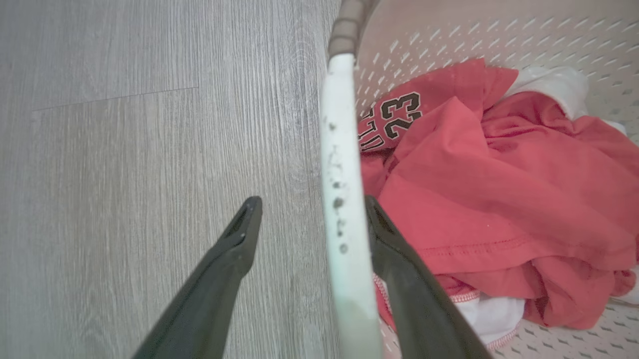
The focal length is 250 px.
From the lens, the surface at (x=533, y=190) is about 144 millimeters away.
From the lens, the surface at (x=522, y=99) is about 190 millimeters away.
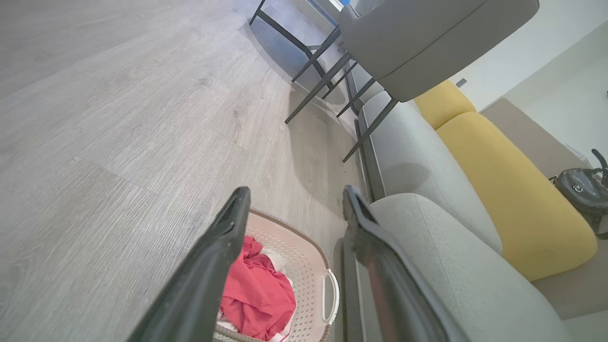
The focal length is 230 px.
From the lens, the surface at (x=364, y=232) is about 86 millimeters away.
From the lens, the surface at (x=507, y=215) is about 1247 millimeters away.
